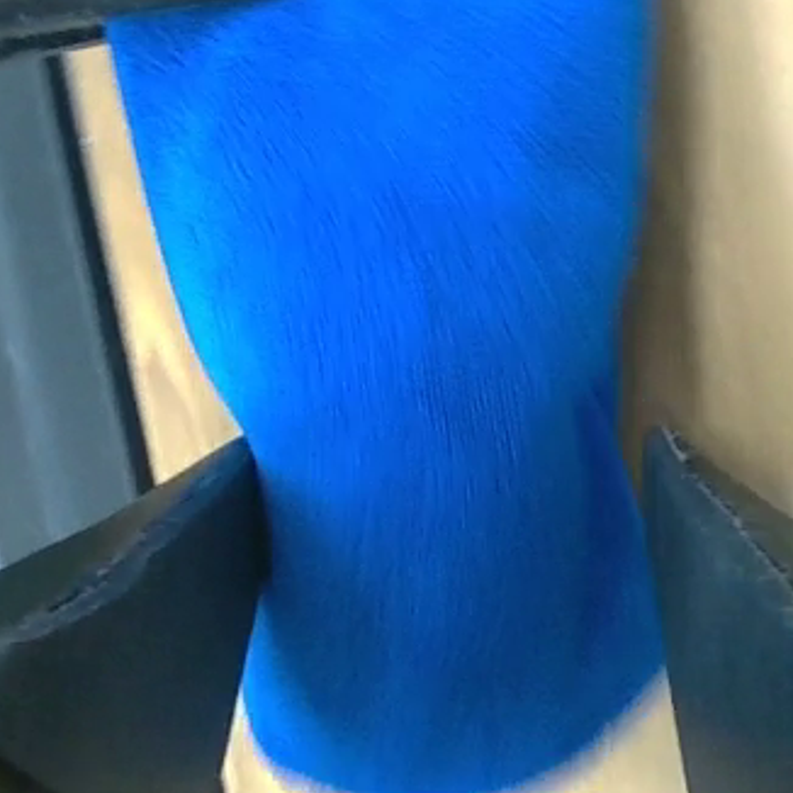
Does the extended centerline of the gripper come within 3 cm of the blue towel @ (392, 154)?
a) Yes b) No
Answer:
b)
